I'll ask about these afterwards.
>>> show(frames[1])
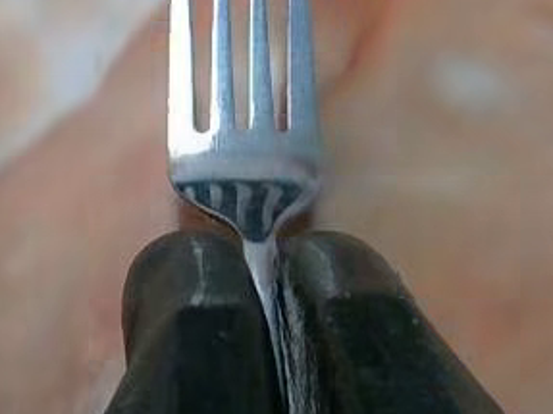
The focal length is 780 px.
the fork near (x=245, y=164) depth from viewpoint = 134 millimeters
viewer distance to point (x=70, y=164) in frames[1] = 131 millimeters
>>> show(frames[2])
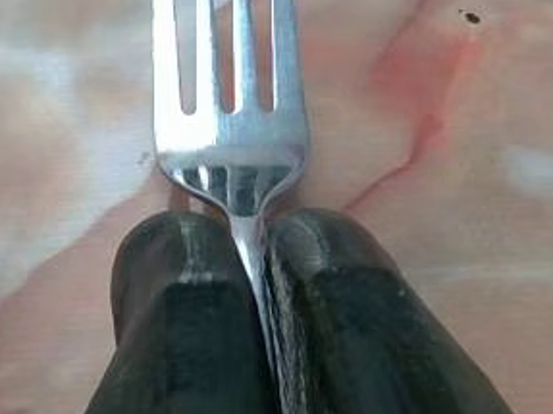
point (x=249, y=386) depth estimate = 67 millimeters
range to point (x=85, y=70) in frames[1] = 142 millimeters
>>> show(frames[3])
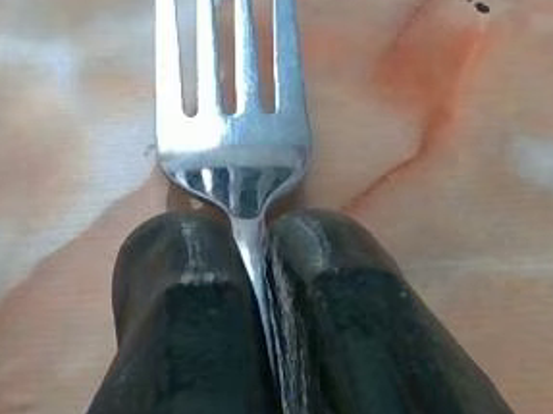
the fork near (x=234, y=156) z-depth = 135 millimeters
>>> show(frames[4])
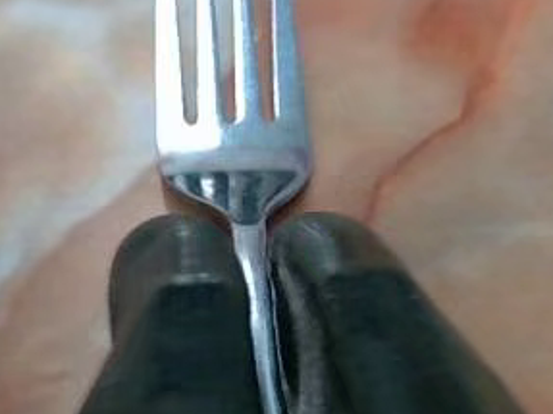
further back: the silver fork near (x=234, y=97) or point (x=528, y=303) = the silver fork near (x=234, y=97)
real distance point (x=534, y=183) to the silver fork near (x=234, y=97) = 51 millimeters
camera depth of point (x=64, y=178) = 122 millimeters
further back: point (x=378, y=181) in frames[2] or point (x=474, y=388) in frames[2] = point (x=378, y=181) in frames[2]
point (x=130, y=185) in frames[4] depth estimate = 122 millimeters
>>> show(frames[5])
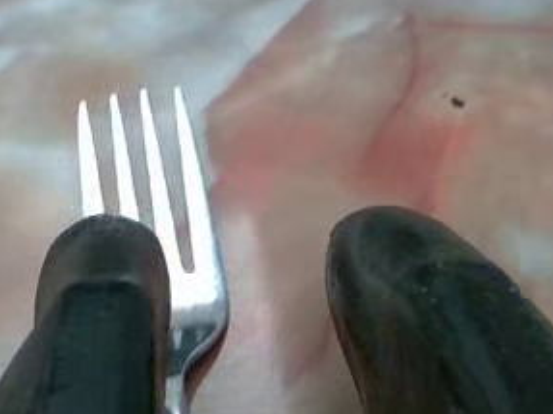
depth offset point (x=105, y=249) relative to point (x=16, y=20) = -101 millimeters
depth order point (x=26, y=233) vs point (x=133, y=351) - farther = point (x=26, y=233)
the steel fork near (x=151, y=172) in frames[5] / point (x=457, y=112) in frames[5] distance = 64 millimeters
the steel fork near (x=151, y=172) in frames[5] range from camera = 153 millimeters
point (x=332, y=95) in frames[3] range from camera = 144 millimeters
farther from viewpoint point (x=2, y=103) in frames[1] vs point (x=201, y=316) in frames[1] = point (x=2, y=103) in frames[1]
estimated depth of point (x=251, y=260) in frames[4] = 119 millimeters
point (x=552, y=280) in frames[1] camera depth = 125 millimeters
